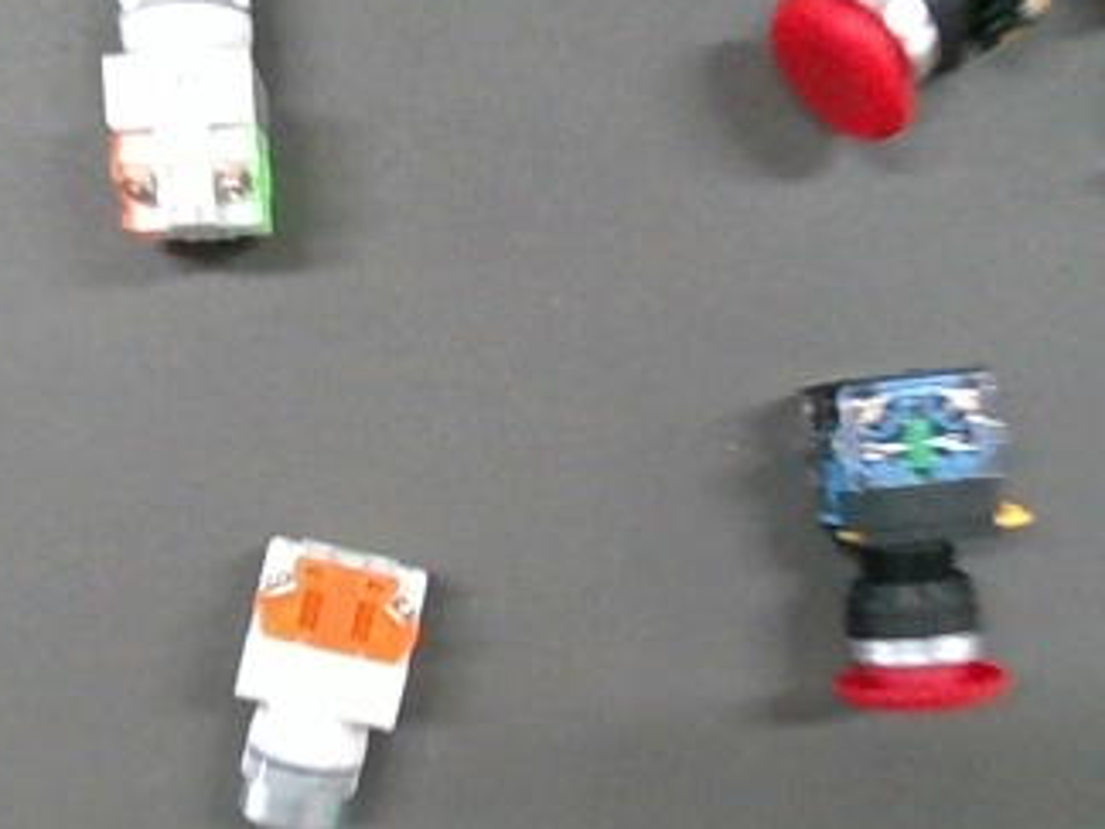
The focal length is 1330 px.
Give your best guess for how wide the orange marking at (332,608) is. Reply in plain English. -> Measured across, the orange marking at (332,608) comes to 0.7 inches.
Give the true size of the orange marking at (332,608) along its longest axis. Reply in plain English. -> Measured along its longest side, the orange marking at (332,608) is about 1.4 inches.
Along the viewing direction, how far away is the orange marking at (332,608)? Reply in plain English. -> The orange marking at (332,608) appears at a camera distance of 11.4 inches.
